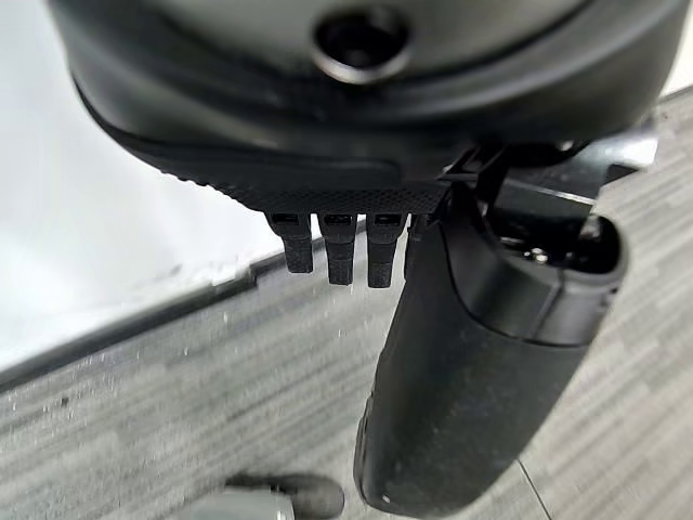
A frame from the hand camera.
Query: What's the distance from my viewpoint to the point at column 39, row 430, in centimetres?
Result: 48.5 centimetres
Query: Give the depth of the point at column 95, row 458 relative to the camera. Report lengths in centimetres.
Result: 49.2 centimetres
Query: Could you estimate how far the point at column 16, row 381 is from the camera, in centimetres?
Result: 49.0 centimetres
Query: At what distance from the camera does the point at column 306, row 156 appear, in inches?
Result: 2.2 inches
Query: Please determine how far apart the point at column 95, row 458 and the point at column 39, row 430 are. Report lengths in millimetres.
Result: 93 millimetres
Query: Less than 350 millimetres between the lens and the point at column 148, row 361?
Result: No
